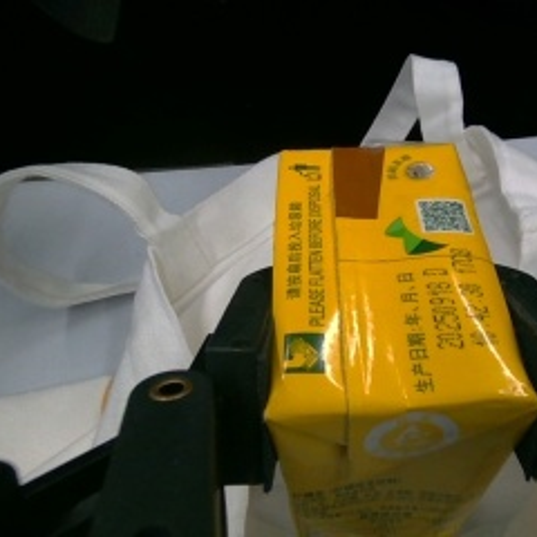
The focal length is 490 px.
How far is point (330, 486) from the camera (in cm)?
7.8
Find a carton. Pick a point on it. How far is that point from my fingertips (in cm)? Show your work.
Where the fingertips would meet: pixel (382, 296), depth ≈ 11.2 cm
Carton: pixel (406, 403), depth ≈ 6.1 cm
Ahead = object depth - fingertip depth = 6.1 - 11.2 = -5.1 cm
Right of the fingertips ≈ -0.1 cm
Down from the fingertips ≈ 1.0 cm
Total distance = √(ahead² + right² + down²) = √((-5.1)² + (-0.1)² + 1.0²) = 5.2 cm
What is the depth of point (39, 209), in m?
0.336
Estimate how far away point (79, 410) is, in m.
0.209
